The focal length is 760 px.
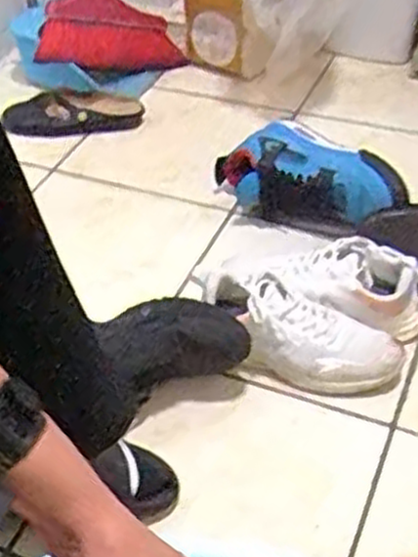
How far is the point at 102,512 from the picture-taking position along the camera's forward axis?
1.393 ft

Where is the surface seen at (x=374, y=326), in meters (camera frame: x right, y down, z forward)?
(0.192, 0.058, 0.910)

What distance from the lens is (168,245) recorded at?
1.201 meters

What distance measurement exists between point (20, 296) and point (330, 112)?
3.243 ft

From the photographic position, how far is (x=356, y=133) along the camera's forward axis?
4.445 feet

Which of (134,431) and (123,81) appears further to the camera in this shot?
(123,81)

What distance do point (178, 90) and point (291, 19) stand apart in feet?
0.816

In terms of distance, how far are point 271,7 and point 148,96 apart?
265 millimetres

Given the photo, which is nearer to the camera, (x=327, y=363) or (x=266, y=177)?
(x=327, y=363)

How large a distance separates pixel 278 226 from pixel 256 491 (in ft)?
1.370

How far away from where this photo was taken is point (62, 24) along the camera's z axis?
1.383 metres

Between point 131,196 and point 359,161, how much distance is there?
0.366 metres

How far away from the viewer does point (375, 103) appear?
1.473 m

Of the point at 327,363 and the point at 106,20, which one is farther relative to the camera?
the point at 106,20

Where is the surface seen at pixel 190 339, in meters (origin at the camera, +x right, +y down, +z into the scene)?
(-0.021, 0.069, 0.850)

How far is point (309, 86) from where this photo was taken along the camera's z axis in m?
1.412

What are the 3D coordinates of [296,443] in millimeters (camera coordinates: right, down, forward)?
(98, 185, 854)

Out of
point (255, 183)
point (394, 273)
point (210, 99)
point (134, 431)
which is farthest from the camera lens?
point (210, 99)

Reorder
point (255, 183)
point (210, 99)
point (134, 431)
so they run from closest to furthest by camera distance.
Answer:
point (134, 431) → point (255, 183) → point (210, 99)

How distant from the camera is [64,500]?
42.1cm

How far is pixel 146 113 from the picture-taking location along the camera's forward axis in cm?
135.4

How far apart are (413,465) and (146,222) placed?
1.914 feet

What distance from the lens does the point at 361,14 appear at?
4.841 feet
